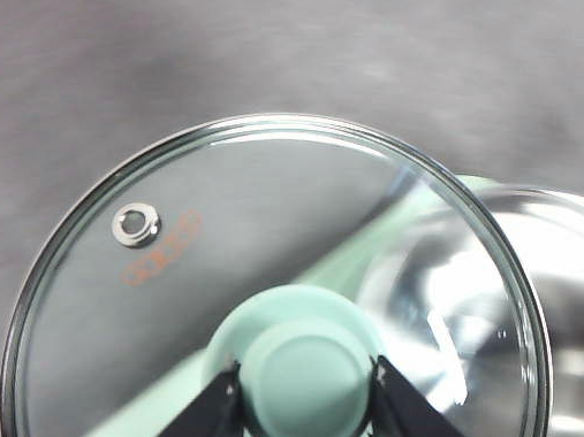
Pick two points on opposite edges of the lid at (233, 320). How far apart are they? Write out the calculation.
True size ≈ 15.3 cm
Endpoints: (13, 320), (540, 320)
Apparent size = 540 - 13 = 527 px
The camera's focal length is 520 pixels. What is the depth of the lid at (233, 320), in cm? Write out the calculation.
Distance = focal length × true size / apparent size = 520 × 15.3 / 527 = 15.1 cm
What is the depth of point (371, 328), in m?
0.126
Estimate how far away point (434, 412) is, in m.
0.093
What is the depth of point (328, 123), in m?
0.163
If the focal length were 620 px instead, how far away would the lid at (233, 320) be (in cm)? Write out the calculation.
Distance = focal length × true size / apparent size = 620 × 15.3 / 527 = 18.0 cm
